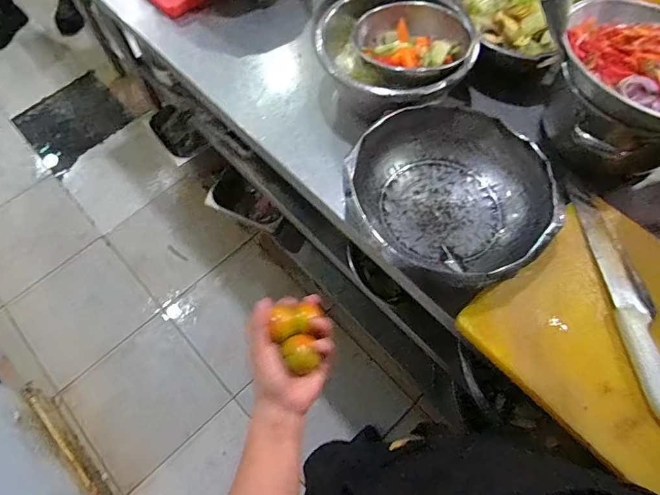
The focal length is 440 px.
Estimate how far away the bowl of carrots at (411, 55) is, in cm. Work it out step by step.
Opposite edges: (352, 42), (476, 42)
Actual size ≈ 20.1 cm
Apparent size = 476 - 352 = 124 px
Distance from the camera = focal length · actual size / apparent size = 440 · 20.1 / 124 = 71.3 cm
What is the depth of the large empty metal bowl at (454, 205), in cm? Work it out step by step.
Opposite edges: (345, 197), (565, 198)
Actual size ≈ 31.7 cm
Apparent size = √((565 - 345)² + (198 - 197)²) = 220 px
Distance from the camera = focal length · actual size / apparent size = 440 · 31.7 / 220 = 63.4 cm
